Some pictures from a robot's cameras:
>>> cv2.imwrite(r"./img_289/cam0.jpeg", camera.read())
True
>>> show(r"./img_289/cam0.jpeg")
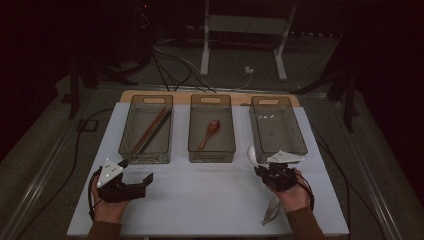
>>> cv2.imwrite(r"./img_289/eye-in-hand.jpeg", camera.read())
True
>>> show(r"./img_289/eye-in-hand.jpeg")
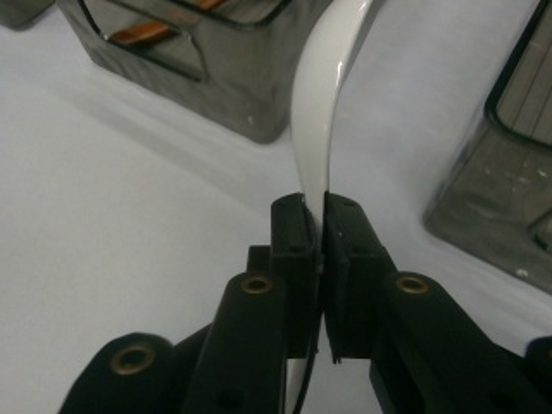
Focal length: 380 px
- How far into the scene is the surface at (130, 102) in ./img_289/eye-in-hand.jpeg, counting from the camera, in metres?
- 0.233 m.
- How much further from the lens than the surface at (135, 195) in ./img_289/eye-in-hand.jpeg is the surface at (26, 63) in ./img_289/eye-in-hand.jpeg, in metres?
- 0.057 m.
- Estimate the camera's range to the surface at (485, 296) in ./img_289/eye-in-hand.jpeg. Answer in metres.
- 0.164 m.
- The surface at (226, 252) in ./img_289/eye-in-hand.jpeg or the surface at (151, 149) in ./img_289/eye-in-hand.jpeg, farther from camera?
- The surface at (151, 149) in ./img_289/eye-in-hand.jpeg.
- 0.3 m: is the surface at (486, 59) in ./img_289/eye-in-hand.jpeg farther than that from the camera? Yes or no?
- No.
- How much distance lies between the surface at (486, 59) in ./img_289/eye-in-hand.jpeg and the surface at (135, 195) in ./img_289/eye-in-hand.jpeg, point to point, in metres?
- 0.226 m.
